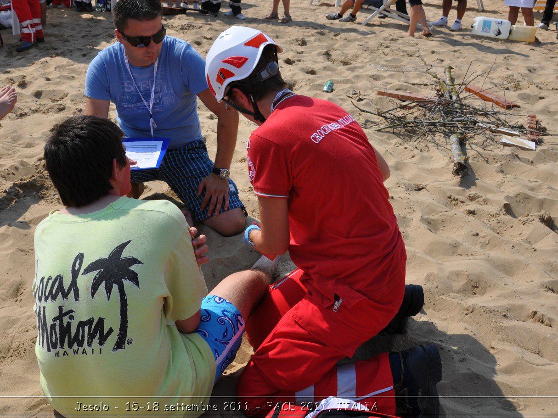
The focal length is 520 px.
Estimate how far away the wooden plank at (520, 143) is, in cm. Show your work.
Opposite edges: (501, 139), (535, 146)
Real size ~ 29.7 cm
Size in pixels = sqrt((535 - 501)**2 + (146 - 139)**2) = 35 px
Distance = focal length * real size / size in pixels = 520 * 29.7 / 35 = 441.3 cm
